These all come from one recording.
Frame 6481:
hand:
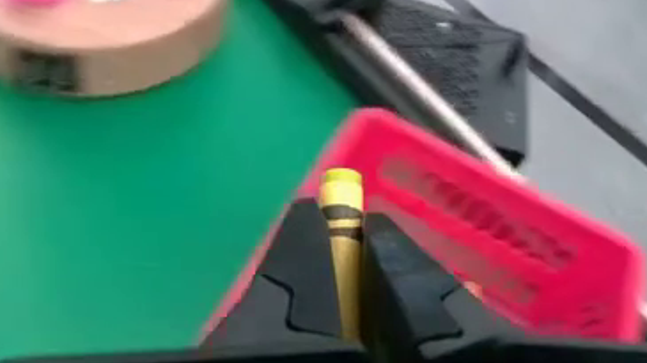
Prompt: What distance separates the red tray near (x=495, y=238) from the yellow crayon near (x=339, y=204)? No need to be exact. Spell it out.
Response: one hundred thirty-nine millimetres

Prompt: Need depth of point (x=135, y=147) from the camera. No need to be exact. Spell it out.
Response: two hundred sixty-six millimetres

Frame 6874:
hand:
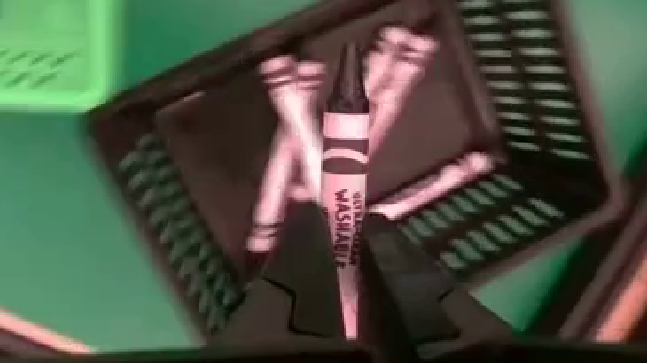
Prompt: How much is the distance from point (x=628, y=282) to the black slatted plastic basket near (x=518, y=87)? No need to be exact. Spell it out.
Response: one hundred twelve millimetres

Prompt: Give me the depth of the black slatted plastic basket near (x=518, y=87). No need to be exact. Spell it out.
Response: two hundred twenty-one millimetres

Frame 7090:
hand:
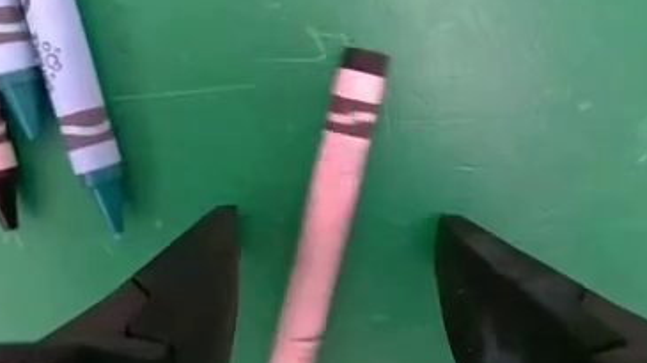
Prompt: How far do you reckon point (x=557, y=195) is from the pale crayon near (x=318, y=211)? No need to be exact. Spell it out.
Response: forty-five millimetres

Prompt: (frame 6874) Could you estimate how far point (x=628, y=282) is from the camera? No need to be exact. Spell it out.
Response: two hundred sixty-eight millimetres

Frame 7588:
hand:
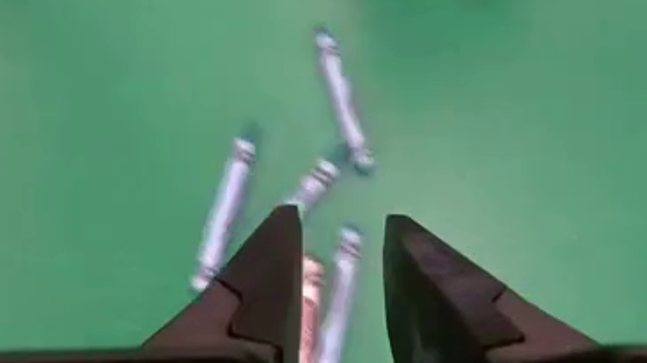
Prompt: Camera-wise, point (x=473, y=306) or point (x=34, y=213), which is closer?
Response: point (x=473, y=306)

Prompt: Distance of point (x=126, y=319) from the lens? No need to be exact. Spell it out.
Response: two hundred sixty-four millimetres

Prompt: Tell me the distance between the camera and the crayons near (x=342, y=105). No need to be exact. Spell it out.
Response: two hundred ninety-nine millimetres

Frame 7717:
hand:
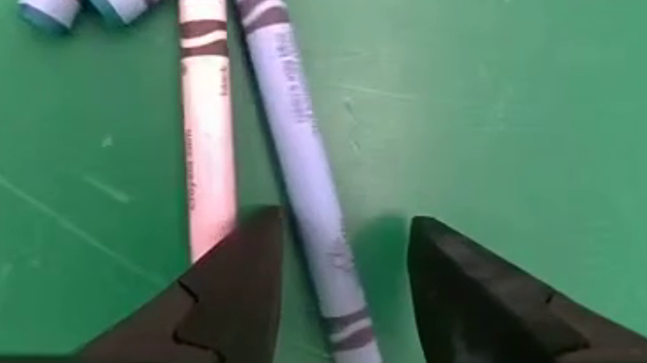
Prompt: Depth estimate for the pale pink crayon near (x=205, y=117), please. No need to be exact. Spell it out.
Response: one hundred two millimetres

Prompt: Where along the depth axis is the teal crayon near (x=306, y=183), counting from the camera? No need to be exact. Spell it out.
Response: one hundred six millimetres

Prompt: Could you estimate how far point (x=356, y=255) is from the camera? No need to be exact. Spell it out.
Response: one hundred sixteen millimetres

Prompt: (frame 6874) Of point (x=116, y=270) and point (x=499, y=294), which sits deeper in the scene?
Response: point (x=499, y=294)

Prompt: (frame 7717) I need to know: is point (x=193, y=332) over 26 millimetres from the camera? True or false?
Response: true

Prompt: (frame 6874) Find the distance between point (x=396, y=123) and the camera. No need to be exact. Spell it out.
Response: two hundred thirty-five millimetres

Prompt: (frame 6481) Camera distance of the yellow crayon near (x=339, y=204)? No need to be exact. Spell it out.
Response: one hundred four millimetres

